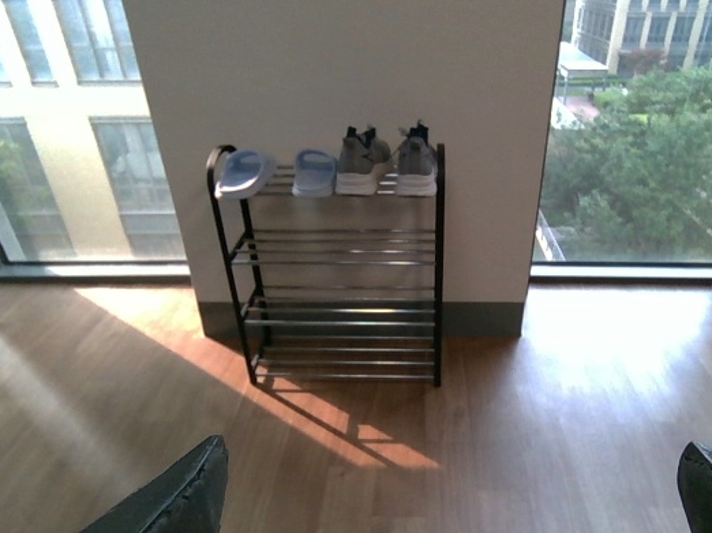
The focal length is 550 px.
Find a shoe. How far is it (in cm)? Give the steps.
Location: (364, 156)
Opposite edges: (364, 134), (364, 194)
Span in pixels = 194 - 134 = 60 px
Physical span: about 12.2 cm
Distance = focal length * physical span / span in pixels = 550 * 12.2 / 60 = 111.8 cm
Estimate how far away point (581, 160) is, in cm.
161.5
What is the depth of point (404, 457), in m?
1.128
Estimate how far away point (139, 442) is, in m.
1.177
